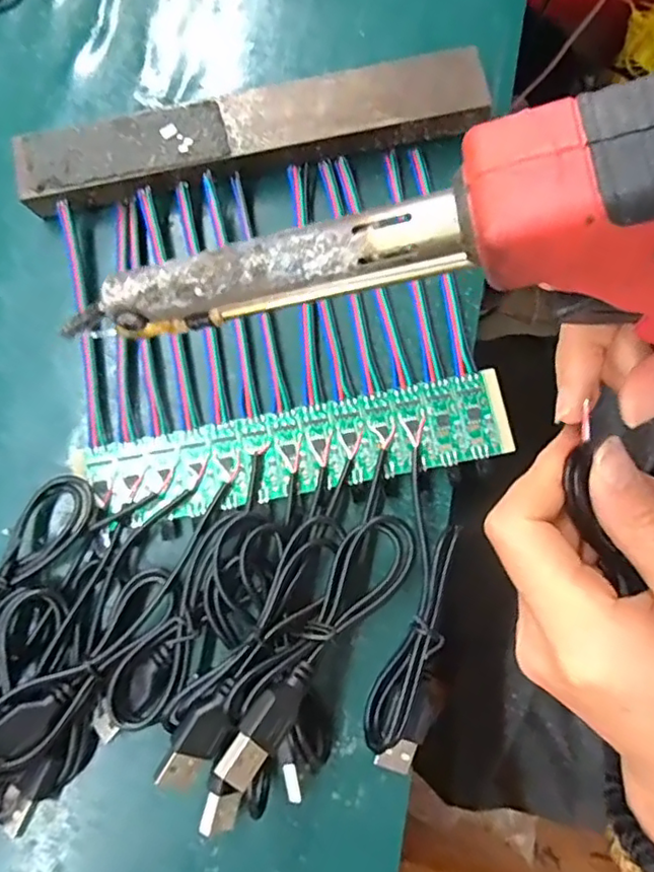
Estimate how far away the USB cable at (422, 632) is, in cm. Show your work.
Opposite edges: (418, 448), (364, 734)
Actual span ≈ 10.2 cm
Span in the image = √((418 − 364)² + (734 − 448)²) = 291 px
Focal length ≈ 600 px
Depth = focal length × actual span / span in the image = 600 × 10.2 / 291 = 21.0 cm
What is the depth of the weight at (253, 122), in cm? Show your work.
Opposite edges: (17, 180), (487, 85)
Actual span ≈ 19.6 cm
Span in the image = √((487 − 17)² + (180 − 85)²) = 480 px
Depth = focal length × actual span / span in the image = 600 × 19.6 / 480 = 24.5 cm
